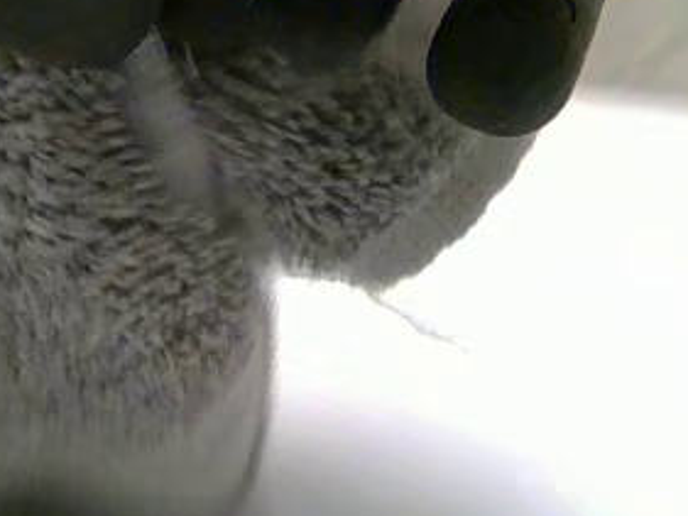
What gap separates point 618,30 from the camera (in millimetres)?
682

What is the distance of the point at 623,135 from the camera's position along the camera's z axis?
59.6 centimetres

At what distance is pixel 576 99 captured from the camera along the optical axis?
0.673 metres

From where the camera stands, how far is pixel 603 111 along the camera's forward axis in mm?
648
